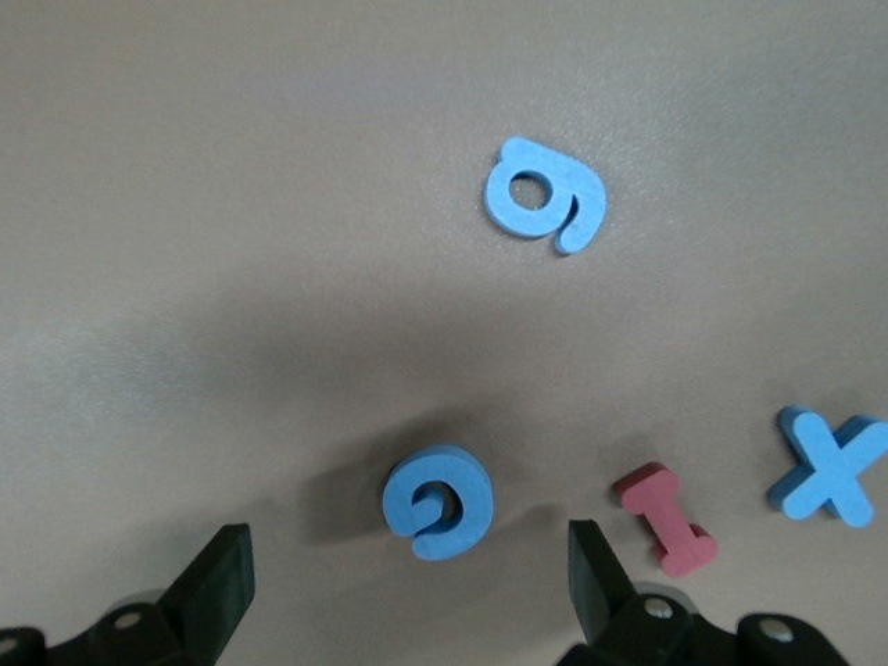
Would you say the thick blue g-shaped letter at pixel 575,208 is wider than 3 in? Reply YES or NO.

NO

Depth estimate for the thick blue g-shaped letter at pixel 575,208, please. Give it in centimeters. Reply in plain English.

From the lens, the thick blue g-shaped letter at pixel 575,208 is about 14.7 cm away.

